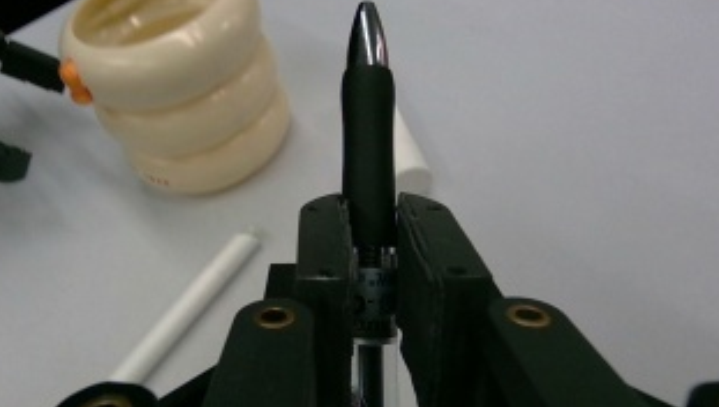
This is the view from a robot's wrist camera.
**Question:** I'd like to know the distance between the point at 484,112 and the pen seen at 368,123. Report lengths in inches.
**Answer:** 8.9 in

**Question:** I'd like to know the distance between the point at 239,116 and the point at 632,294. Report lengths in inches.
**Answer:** 7.9 in

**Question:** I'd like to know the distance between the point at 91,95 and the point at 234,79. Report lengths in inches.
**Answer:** 2.7 in

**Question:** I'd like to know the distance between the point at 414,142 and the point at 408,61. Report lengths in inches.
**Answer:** 3.0 in

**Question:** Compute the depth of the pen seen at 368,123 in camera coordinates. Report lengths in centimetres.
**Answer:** 9.0 cm

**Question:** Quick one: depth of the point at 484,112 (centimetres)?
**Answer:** 30.1 cm

